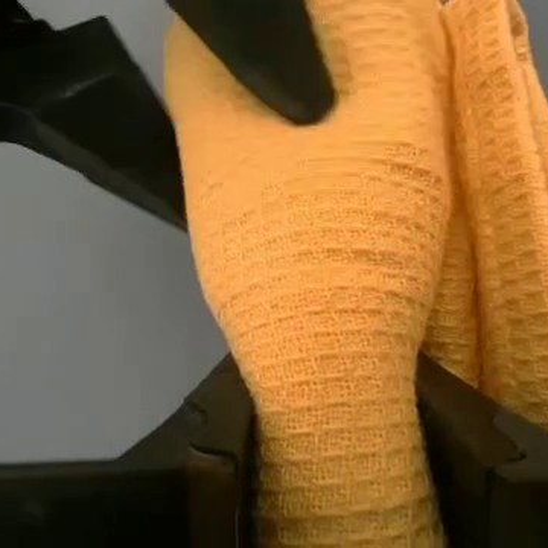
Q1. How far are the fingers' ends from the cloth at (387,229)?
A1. 42 mm

